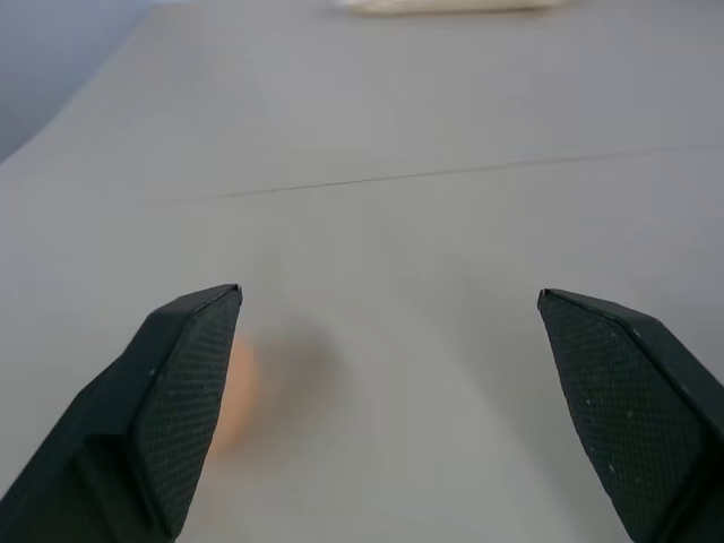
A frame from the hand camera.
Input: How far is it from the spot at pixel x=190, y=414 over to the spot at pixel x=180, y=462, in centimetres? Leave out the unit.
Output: 0.7
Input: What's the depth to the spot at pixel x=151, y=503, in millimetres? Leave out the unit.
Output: 60
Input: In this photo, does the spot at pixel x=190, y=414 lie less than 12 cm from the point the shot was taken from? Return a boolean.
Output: True
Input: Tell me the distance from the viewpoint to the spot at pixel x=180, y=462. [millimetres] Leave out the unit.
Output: 67
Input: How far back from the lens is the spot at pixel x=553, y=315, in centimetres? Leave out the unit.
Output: 9.4
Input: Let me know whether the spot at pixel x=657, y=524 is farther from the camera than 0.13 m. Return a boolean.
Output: False
